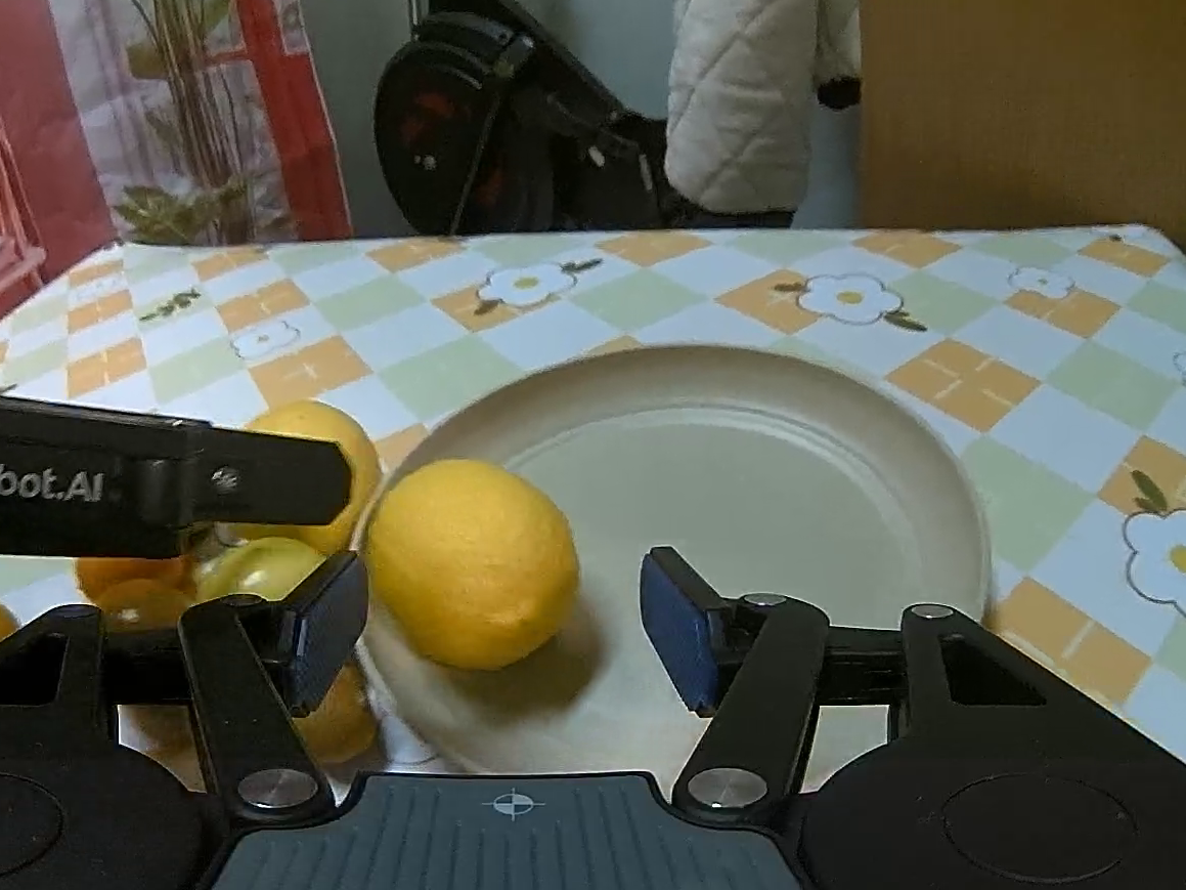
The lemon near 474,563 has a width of 54 millimetres.
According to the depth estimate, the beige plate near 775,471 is 257 millimetres from the camera.
